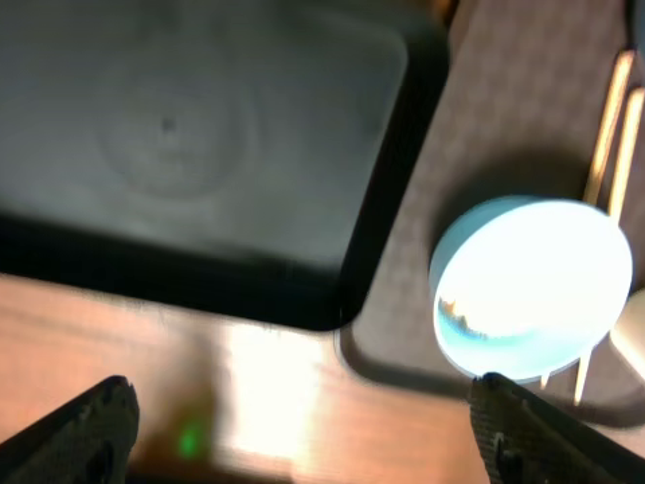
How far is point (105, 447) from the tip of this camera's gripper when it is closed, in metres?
0.039

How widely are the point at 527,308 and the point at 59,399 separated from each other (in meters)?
0.356

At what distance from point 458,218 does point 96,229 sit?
0.234 meters

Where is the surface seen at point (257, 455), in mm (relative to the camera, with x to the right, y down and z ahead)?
(-55, 180, 364)

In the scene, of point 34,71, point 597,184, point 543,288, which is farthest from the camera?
point 543,288

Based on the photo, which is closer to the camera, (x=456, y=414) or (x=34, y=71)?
(x=34, y=71)

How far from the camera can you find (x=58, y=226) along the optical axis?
265 mm

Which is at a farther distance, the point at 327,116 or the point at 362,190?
the point at 362,190

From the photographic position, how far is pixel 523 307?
320mm

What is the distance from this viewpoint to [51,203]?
0.850 feet

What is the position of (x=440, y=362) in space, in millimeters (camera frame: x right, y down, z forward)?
(90, 92, 340)

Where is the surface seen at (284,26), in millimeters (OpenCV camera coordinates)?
(-21, -117, 236)

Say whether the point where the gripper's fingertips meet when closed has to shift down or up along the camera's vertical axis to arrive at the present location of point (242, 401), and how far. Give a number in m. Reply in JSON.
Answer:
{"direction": "down", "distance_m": 0.092}

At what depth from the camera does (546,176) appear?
287 mm

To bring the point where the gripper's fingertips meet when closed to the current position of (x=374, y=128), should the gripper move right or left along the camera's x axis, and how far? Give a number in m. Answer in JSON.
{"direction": "right", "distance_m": 0.037}

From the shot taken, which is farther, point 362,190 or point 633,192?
point 633,192

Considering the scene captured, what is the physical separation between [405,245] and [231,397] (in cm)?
17.8

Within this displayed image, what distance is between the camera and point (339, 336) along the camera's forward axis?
12.24 inches

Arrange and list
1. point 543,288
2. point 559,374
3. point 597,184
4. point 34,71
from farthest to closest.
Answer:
point 559,374, point 543,288, point 597,184, point 34,71

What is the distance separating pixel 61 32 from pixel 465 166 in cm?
24.4

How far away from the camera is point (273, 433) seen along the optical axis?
14.03 inches

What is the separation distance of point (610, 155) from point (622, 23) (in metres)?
0.076

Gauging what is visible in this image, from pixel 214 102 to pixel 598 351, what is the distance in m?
0.340

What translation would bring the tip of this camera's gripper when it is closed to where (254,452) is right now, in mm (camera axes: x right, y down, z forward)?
(-51, 143, 268)

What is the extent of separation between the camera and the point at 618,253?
257mm

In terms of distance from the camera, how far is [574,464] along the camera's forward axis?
0.061 m

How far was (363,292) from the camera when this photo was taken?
27.1 centimetres
